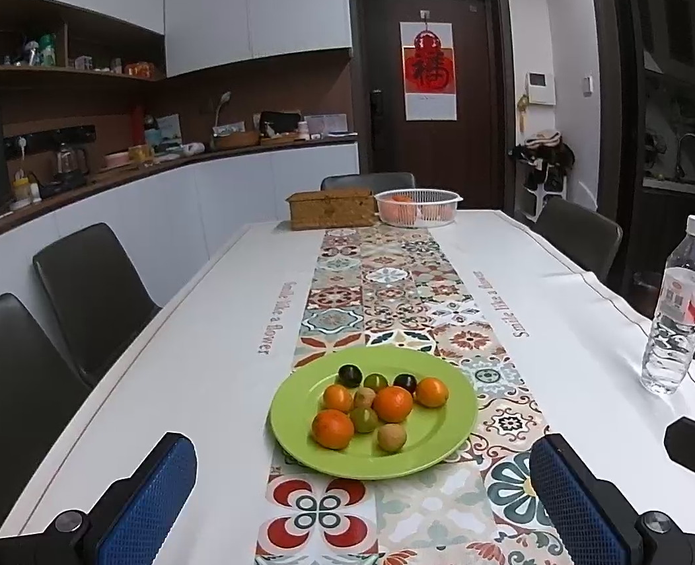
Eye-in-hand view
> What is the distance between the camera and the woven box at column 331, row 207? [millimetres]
Roughly 1183 mm from the viewpoint.
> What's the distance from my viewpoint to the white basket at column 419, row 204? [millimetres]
About 1101 mm from the camera.
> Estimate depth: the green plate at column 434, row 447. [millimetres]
I'd say 344 mm.
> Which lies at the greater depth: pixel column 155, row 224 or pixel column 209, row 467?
I think pixel column 155, row 224.
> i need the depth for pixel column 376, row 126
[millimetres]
Depth: 2405 mm.
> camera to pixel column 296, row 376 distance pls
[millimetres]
463 mm from the camera.
